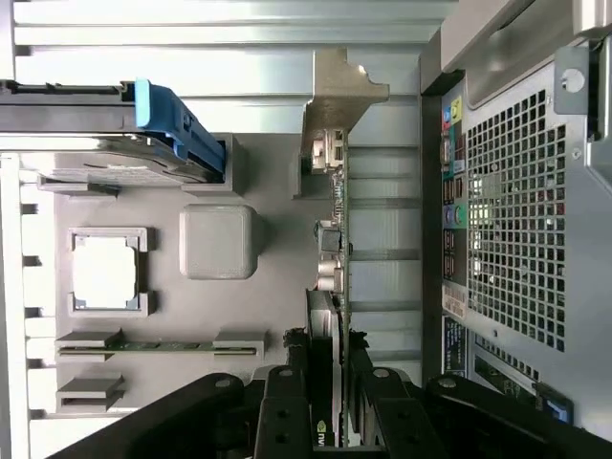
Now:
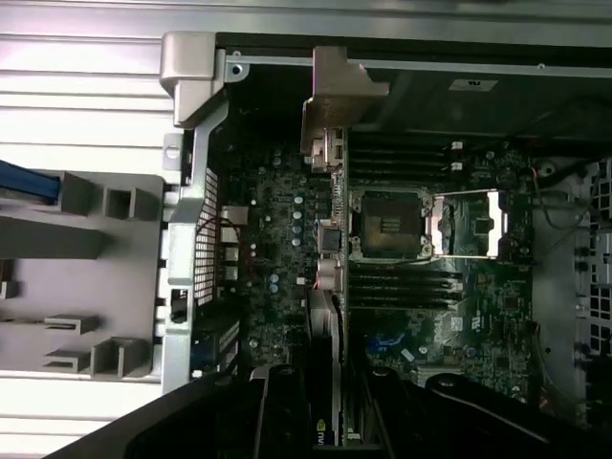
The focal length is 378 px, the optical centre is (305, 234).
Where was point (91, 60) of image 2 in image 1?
out of view
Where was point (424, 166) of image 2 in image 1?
out of view
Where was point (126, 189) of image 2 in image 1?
hidden
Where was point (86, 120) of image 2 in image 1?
[227, 59]
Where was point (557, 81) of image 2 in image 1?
out of view
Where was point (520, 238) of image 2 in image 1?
out of view
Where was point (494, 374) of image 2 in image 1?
out of view
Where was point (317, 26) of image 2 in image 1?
out of view
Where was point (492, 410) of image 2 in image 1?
on the gripper
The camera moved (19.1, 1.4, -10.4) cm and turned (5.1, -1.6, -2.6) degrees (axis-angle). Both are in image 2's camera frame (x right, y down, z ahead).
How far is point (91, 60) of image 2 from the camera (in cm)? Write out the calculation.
In image 1: out of view, so can't triangulate
Estimated depth: about 40.7 cm
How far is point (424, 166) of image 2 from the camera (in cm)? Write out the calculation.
In image 1: out of view, so can't triangulate
Estimated depth: about 37.6 cm
